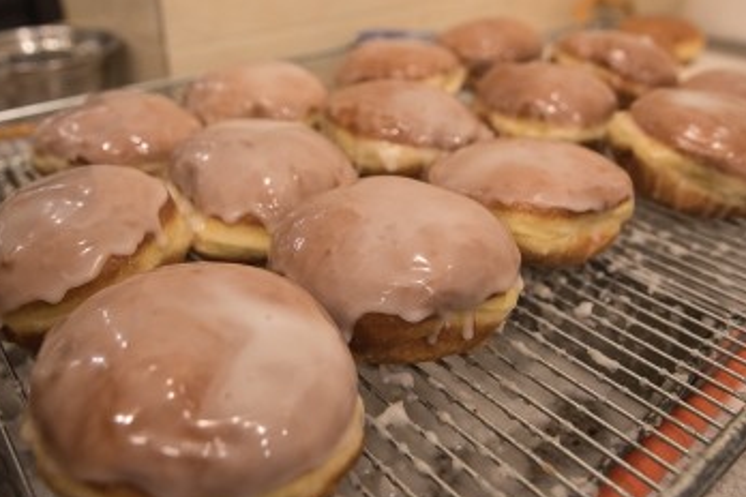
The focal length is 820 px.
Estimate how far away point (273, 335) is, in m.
0.243
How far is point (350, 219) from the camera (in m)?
0.295
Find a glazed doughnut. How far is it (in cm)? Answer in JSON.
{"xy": [196, 403], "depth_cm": 22.5}
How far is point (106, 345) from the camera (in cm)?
23.9
